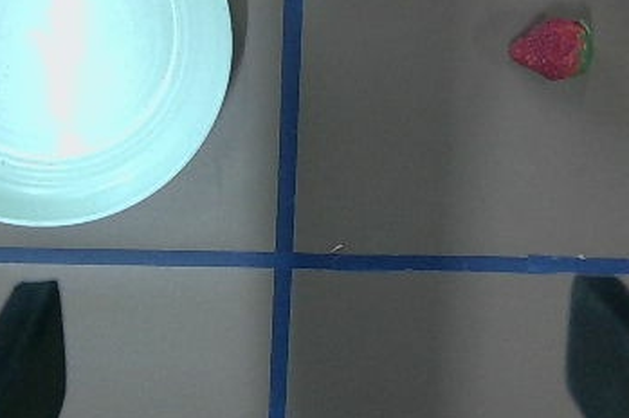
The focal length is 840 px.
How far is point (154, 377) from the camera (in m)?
0.492
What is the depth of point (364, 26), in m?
0.435
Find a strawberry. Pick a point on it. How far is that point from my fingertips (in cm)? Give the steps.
Where the fingertips would meet: pixel (314, 296), depth ≈ 15.9 cm
Strawberry: pixel (554, 47), depth ≈ 41.2 cm
Ahead = object depth - fingertip depth = 41.2 - 15.9 = 25.3 cm
Right of the fingertips ≈ 13.5 cm
Down from the fingertips ≈ -6.0 cm
Distance = √(ahead² + right² + down²) = √(25.3² + 13.5² + (-6.0)²) = 29.3 cm
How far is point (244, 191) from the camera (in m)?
0.460
